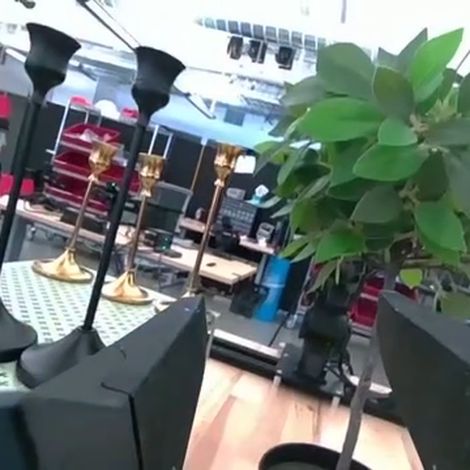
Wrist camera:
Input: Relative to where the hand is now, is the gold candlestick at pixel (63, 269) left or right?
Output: left
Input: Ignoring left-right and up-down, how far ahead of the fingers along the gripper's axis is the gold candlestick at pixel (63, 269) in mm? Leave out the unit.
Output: 326
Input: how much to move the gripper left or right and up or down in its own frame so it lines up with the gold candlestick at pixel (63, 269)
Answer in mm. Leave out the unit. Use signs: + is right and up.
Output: (-224, -135)
